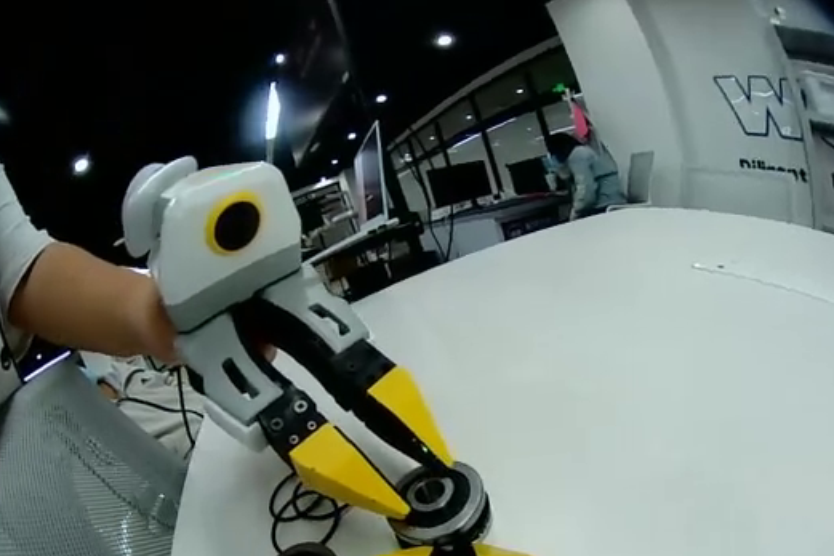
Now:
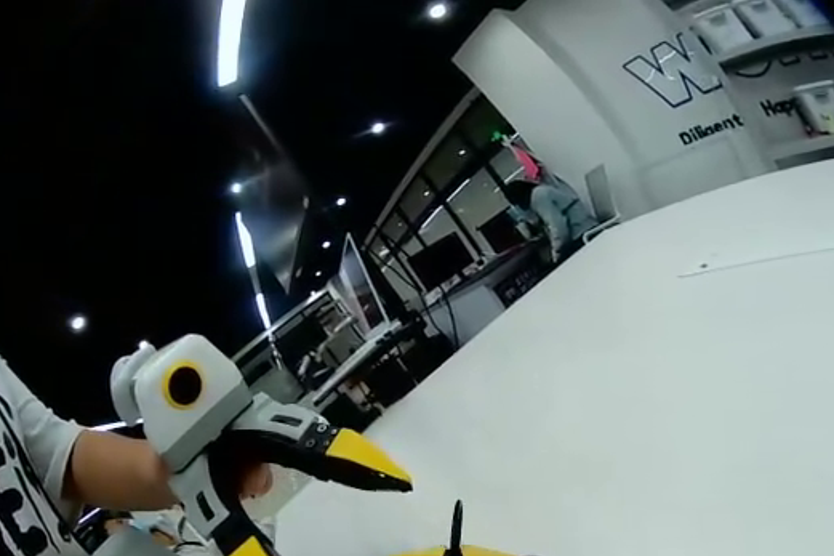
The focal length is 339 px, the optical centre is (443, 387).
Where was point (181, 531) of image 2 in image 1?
[127, 385]
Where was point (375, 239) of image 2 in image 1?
[402, 144]
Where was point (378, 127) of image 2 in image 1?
[445, 40]
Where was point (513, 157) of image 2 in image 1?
[567, 112]
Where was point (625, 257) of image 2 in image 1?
[644, 234]
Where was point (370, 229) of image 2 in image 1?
[400, 134]
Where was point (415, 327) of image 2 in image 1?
[411, 230]
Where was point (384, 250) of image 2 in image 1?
[407, 158]
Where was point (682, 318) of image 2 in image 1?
[686, 301]
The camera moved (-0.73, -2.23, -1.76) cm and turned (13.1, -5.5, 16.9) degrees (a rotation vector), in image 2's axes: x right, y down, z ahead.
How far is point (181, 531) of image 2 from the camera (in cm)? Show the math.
Same point in image 1: (127, 385)
Lens distortion: too large to triangulate
Depth ≈ 80.1 cm
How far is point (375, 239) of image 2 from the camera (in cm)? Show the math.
Same point in image 1: (402, 144)
Lens distortion: too large to triangulate
Depth ≈ 447.2 cm
